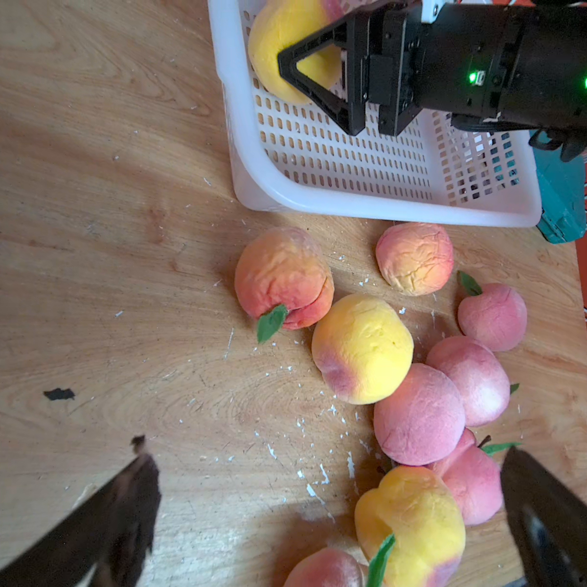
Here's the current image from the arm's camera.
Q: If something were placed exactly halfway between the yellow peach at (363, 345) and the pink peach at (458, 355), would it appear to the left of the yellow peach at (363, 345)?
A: no
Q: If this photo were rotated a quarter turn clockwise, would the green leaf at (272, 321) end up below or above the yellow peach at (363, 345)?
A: above
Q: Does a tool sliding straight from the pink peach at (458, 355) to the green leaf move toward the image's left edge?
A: yes
